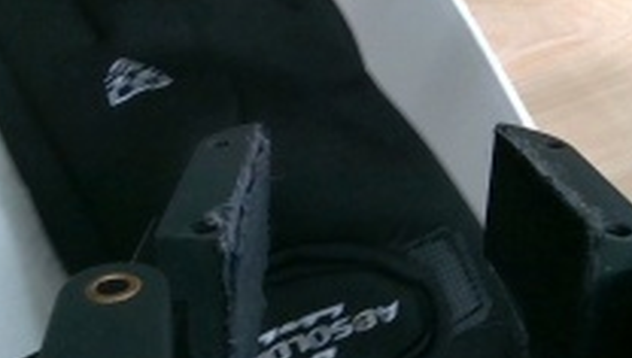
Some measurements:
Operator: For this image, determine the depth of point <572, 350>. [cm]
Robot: 7.7 centimeters
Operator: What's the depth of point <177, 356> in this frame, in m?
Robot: 0.069 meters
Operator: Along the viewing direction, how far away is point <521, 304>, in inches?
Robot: 3.6 inches
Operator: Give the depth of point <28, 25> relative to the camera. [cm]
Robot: 16.9 centimeters
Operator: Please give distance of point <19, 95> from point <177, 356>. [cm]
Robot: 12.2 centimeters
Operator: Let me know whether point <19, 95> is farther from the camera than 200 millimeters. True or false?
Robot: False
